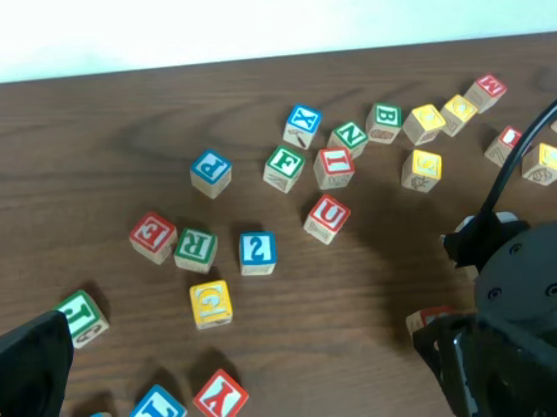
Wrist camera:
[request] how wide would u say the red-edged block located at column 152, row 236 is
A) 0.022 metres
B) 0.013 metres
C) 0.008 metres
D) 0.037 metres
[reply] D) 0.037 metres
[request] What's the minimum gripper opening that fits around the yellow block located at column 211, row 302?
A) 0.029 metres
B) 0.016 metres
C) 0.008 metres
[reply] A) 0.029 metres
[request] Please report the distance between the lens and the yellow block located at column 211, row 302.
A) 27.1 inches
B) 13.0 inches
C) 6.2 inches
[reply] B) 13.0 inches
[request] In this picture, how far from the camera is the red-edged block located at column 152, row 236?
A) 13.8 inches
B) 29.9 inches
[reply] A) 13.8 inches
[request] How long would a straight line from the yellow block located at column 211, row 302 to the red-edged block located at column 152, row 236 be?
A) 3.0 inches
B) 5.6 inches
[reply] A) 3.0 inches
